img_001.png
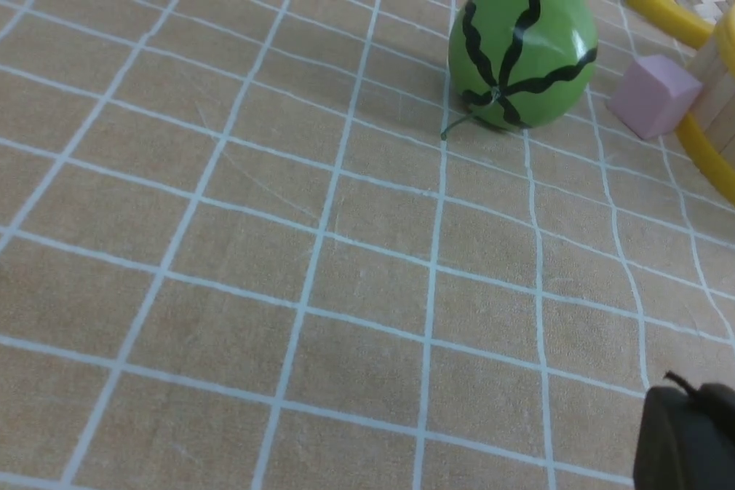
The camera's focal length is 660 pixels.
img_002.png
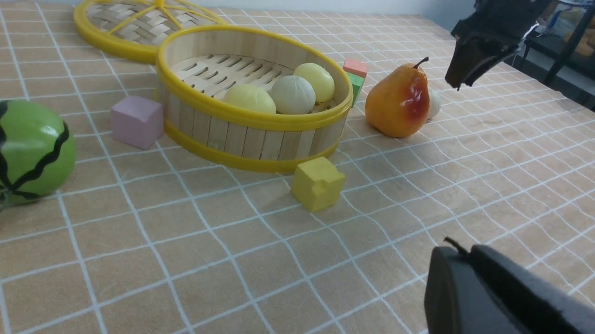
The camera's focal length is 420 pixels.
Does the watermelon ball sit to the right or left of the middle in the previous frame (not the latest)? right
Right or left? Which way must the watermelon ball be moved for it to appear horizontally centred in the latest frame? right
